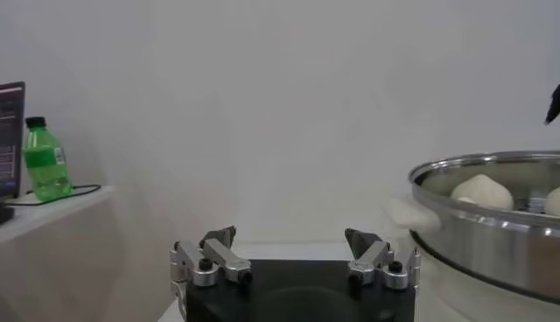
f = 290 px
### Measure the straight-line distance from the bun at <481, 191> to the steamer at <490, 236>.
6.8 inches.

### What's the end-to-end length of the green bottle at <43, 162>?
6.6 inches.

